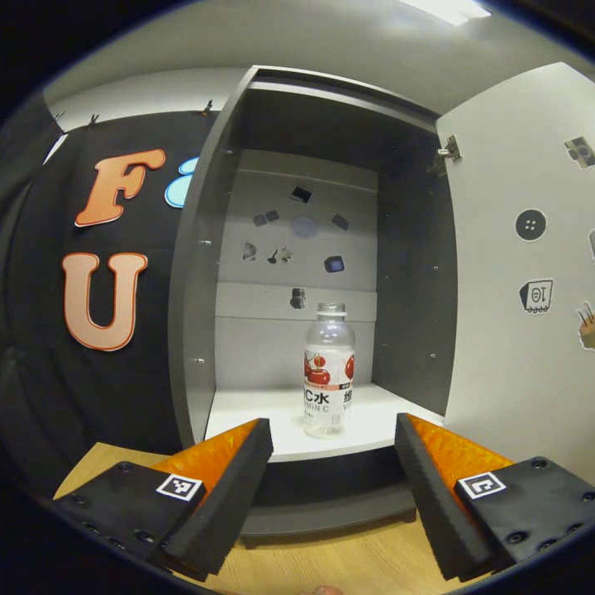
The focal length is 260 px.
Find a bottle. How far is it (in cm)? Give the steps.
Pixel: (330, 335)
Edges: (304, 370), (354, 371)
Size in pixels = sqrt((354 - 304)^2 + (371 - 370)^2) = 50 px
Physical size: about 6.0 cm
Depth = focal length * physical size / size in pixels = 260 * 6.0 / 50 = 31.2 cm
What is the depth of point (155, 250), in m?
0.580
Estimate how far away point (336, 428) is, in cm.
30.6
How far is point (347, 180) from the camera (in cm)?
60.8
